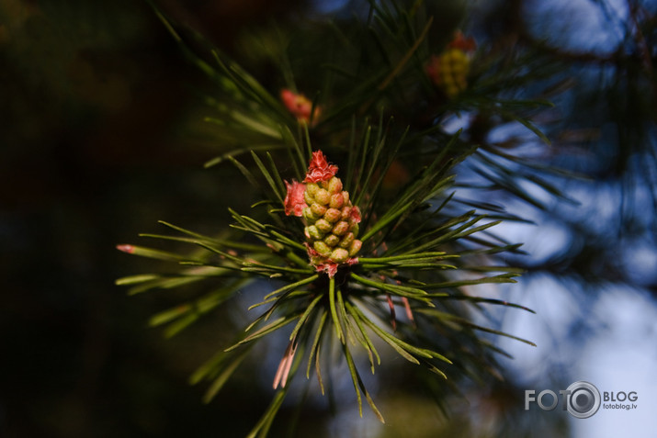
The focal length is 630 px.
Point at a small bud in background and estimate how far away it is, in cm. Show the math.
Pixel: (452, 66)
Opposite edges: (441, 90), (464, 37)
Size in pixels = √((464 − 441)² + (90 − 37)²) = 58 px
True size ≈ 1.9 cm
Distance from the camera = focal length × true size ÷ size in pixels = 630 × 1.9 ÷ 58 = 20.6 cm
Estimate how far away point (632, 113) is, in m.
0.247
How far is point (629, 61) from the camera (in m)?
0.240
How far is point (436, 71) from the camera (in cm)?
20.8
